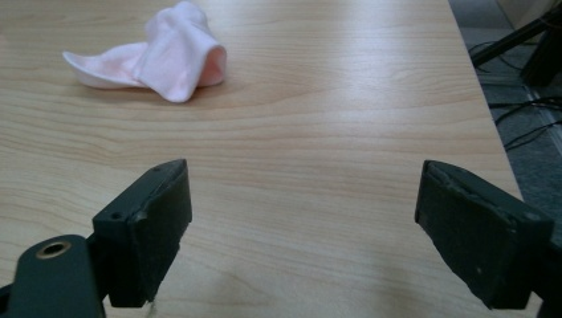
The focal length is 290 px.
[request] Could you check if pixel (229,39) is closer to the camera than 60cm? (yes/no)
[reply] yes
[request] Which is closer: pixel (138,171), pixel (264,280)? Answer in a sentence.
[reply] Pixel (264,280) is nearer.
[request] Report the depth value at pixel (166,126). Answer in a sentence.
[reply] Pixel (166,126) sits about 17.9cm away.
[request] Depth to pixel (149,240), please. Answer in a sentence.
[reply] I'd estimate 6.9cm.
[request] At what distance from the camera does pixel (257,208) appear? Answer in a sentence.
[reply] I'd say 13.7cm.
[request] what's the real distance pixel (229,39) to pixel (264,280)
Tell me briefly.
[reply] About 20.4cm.
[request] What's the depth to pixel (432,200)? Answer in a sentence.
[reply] I'd say 8.5cm.
